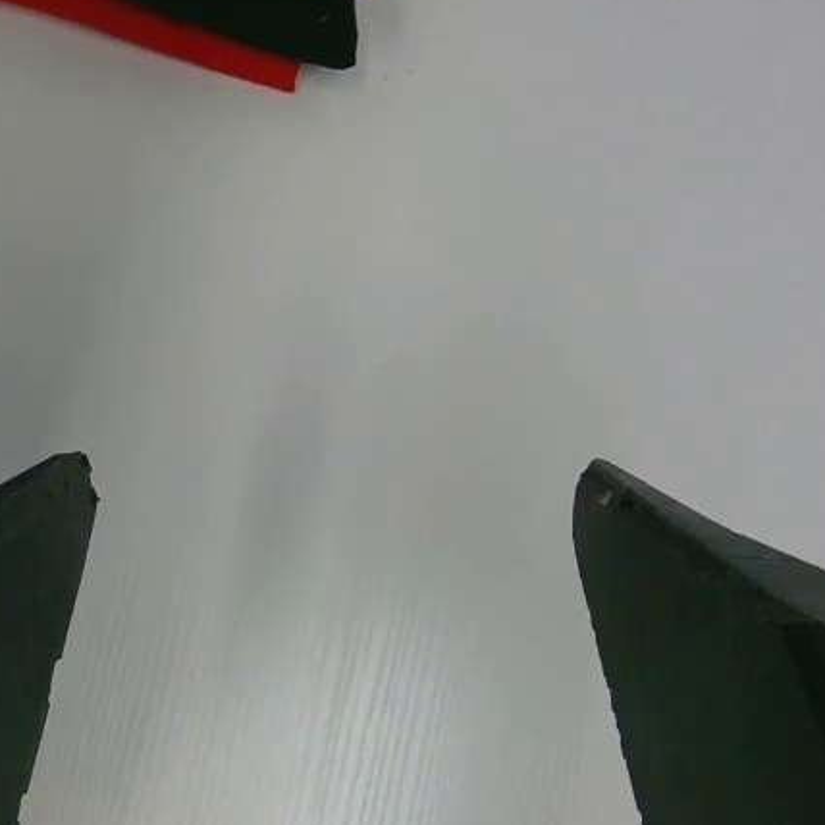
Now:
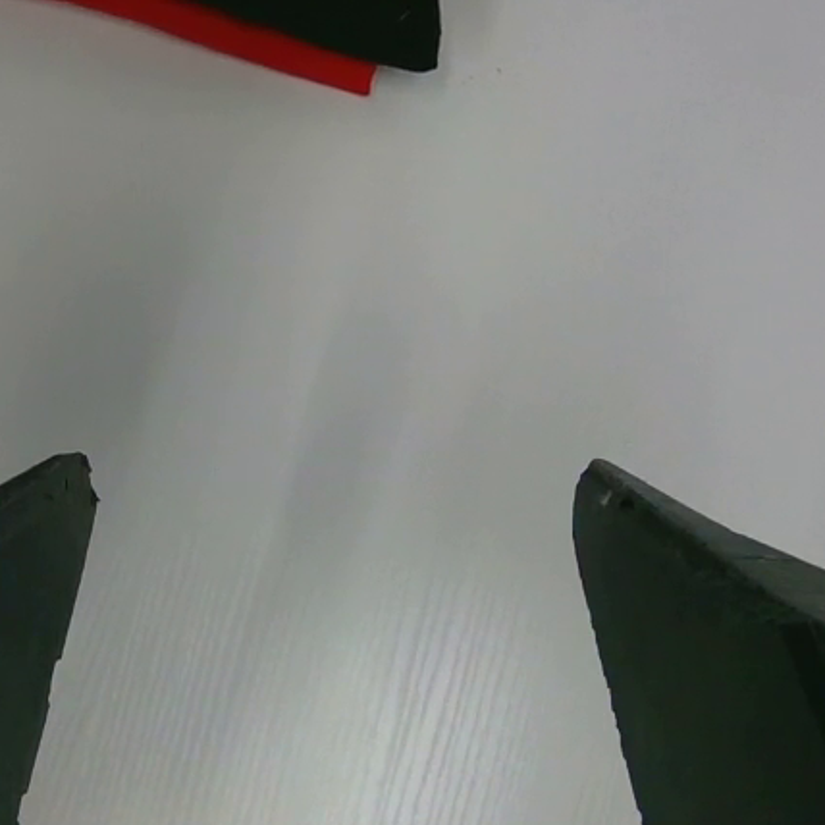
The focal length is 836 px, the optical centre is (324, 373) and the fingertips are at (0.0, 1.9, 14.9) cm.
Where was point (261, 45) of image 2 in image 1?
[192, 43]
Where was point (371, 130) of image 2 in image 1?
[298, 125]
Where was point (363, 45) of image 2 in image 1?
[287, 44]
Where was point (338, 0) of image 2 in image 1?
[263, 3]
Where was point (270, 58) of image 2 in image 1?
[201, 57]
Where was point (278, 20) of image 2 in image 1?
[209, 20]
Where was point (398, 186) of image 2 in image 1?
[324, 174]
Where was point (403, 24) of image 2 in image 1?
[323, 25]
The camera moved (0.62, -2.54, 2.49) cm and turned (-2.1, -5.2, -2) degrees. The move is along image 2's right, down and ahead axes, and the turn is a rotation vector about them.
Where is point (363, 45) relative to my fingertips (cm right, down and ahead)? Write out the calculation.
Same point in image 1: (287, 44)
Lens distortion: small
With the camera's turn undone = (287, 44) rotated by (2.1, 5.2, 2) degrees = (375, 8)
Shift in y = 8 - 45 = -37 px
Pixels from centre = 8 - 373 = -365 px
Depth = (focal length * move down - pixels from centre * move ahead) / shift = (836 * (-2.54) - (-365) * 2.49) / (-37) = (-2123.44 - (-908.85)) / (-37) = -1214.59 / (-37) = 32.8 cm
Right of the camera = (x - centre x) * depth / focal length = (363 - 324) * 32.8 / 836 = 1.5 cm
Down from the camera = (y - centre y) * depth / focal length = (45 - 373) * 32.8 / 836 = -12.9 cm
Offset = (right, down, depth) - fingertips = (1.5, -12.9, 32.8) - (0.0, 1.9, 14.9) = (1.5, -14.8, 17.9) cm
Between the fingers? no
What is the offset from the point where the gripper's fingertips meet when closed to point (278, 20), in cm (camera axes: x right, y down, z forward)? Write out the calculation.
Same point in image 1: (209, 20)
Lens distortion: small
With the camera's turn undone = (209, 20) rotated by (2.1, 5.2, 2) degrees = (297, -16)
Shift in y = -16 - 20 = -36 px
Pixels from centre = -16 - 373 = -389 px
Depth = (focal length * move down - pixels from centre * move ahead) / shift = (836 * (-2.54) - (-389) * 2.49) / (-36) = (-2123.44 - (-968.61)) / (-36) = -1154.83 / (-36) = 32.1 cm
Right of the camera = (x - centre x) * depth / focal length = (278 - 324) * 32.1 / 836 = -1.8 cm
Down from the camera = (y - centre y) * depth / focal length = (20 - 373) * 32.1 / 836 = -13.6 cm
Offset = (right, down, depth) - fingertips = (-1.8, -13.6, 32.1) - (0.0, 1.9, 14.9) = (-1.8, -15.5, 17.2) cm
Between the fingers? no
